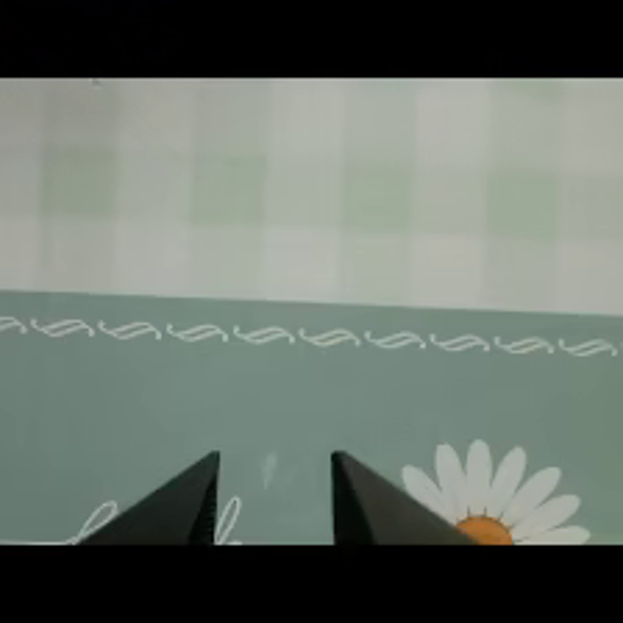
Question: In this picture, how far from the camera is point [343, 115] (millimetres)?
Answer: about 356 millimetres

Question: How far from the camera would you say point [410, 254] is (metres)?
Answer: about 0.354 metres

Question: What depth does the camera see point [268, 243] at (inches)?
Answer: about 13.9 inches

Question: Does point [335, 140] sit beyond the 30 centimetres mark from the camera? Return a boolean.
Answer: true

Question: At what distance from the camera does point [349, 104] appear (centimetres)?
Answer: about 35.6 centimetres

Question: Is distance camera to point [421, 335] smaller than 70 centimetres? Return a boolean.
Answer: true

